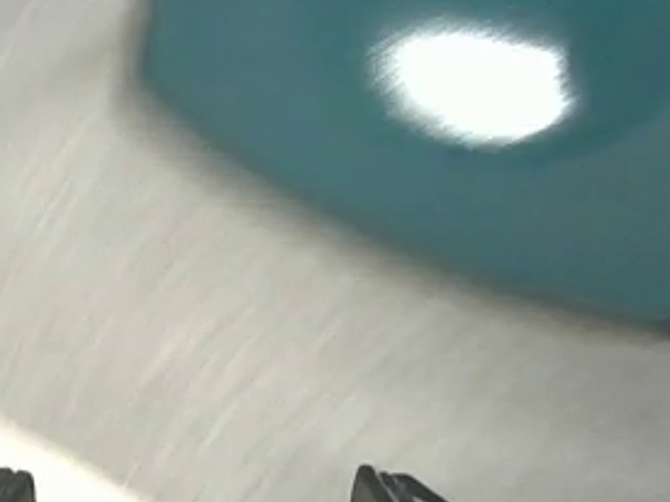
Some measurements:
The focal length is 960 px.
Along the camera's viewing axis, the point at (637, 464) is 10.6 inches out.
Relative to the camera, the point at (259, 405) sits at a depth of 11.3 inches.
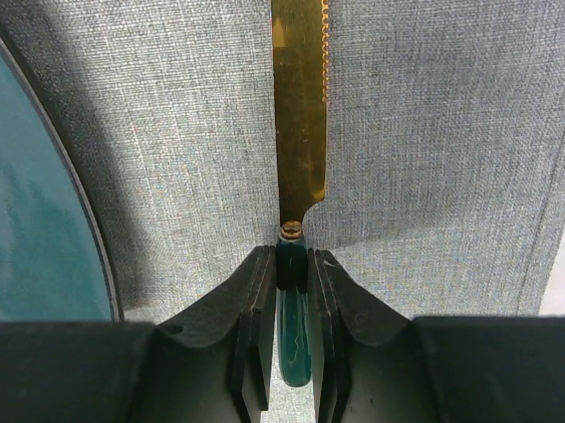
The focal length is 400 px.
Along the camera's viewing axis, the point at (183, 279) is 6.6 inches out.
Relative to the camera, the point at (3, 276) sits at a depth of 6.2 inches.
